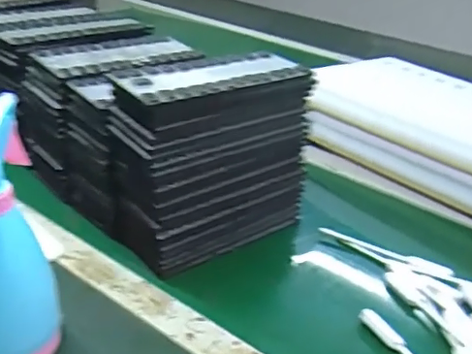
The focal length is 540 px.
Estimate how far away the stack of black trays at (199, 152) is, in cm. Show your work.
Edges: (201, 61), (199, 264)
Real size ≈ 21.7 cm
Size in pixels = √((201 - 199)² + (264 - 61)²) = 203 px
Depth = focal length · real size / size in pixels = 540 · 21.7 / 203 = 57.7 cm
